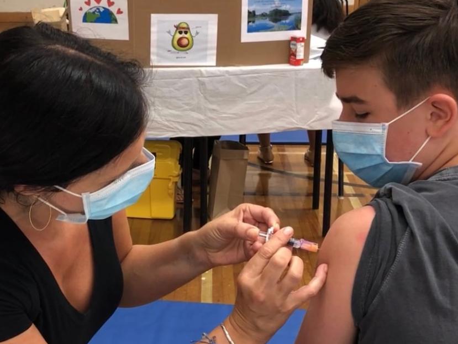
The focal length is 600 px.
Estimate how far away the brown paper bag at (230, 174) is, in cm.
307.4
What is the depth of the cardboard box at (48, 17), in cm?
501.6
